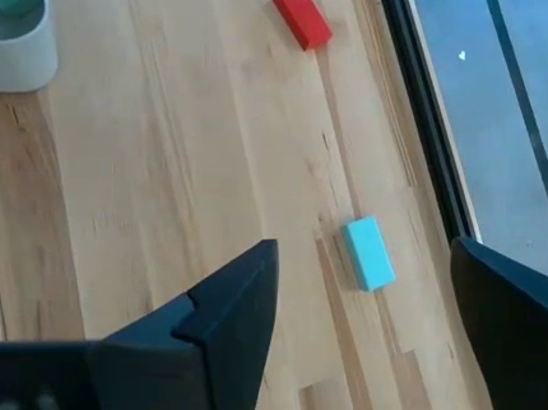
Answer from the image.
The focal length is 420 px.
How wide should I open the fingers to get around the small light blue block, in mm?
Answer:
about 31mm
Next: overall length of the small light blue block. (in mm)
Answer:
about 60mm
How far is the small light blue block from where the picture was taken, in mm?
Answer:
about 362mm
